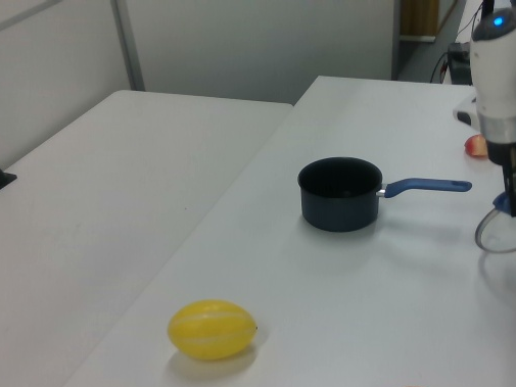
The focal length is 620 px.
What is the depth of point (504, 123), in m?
0.909
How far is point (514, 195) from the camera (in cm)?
98.2
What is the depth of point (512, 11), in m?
0.837
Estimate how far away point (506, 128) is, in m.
0.915
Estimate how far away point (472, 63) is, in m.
0.873
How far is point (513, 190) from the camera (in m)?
0.975
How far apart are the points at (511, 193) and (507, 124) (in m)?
0.122
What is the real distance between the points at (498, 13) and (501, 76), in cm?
8.5
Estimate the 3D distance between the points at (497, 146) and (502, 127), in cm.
4.9
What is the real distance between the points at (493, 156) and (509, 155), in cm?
2.8
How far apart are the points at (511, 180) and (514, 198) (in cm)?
3.0
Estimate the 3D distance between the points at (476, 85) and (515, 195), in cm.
19.7
